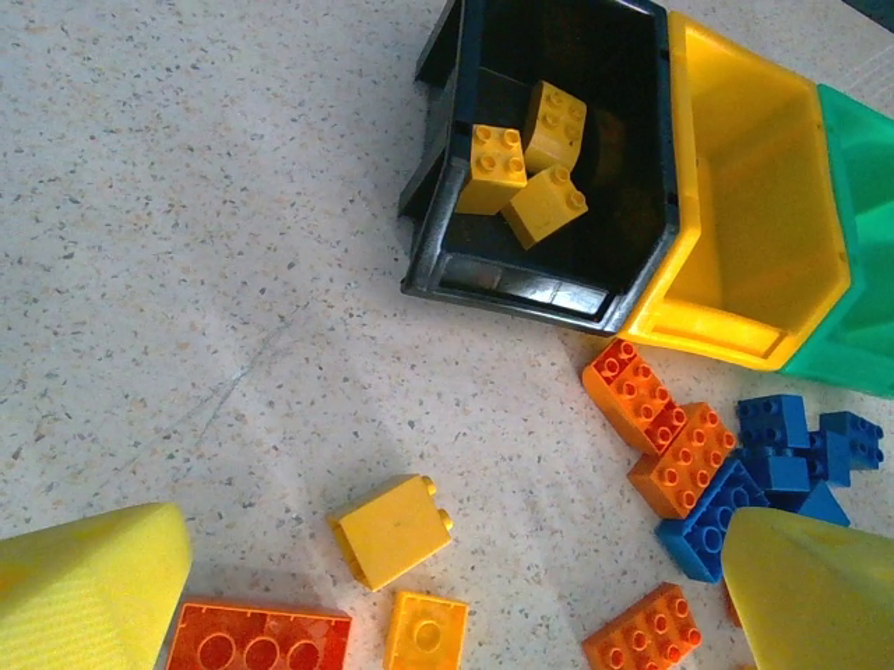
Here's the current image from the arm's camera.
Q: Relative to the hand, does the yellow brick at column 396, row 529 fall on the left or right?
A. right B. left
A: B
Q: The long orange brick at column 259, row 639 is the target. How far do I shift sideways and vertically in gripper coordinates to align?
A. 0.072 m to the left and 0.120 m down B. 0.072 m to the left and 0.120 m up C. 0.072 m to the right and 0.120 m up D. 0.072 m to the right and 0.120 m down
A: A
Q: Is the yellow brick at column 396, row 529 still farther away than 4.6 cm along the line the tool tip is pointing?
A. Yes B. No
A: A
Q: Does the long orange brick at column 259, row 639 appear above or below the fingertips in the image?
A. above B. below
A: B
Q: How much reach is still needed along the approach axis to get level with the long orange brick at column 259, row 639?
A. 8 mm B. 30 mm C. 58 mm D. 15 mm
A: C
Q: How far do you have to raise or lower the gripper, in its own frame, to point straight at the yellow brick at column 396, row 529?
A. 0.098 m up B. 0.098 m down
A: B
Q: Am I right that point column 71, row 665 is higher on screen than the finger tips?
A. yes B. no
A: B
